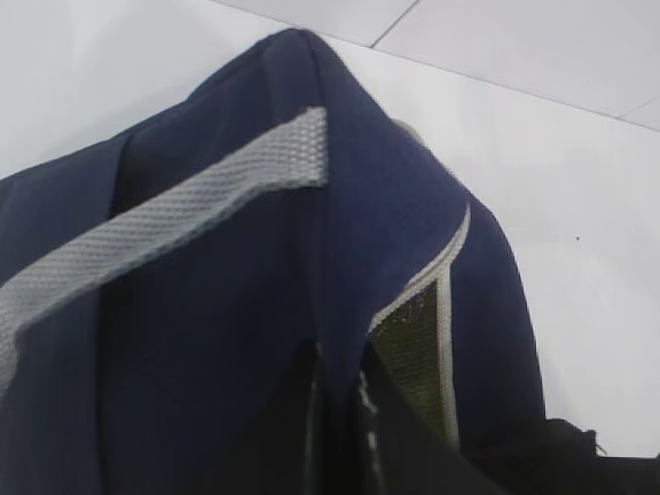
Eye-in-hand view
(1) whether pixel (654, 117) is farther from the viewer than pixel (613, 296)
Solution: yep
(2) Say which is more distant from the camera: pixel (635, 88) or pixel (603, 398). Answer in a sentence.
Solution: It's pixel (635, 88).
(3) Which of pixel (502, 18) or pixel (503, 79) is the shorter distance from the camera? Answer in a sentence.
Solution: It looks like pixel (502, 18) is nearer.
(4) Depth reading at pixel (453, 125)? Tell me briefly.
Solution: Maybe 555 mm.
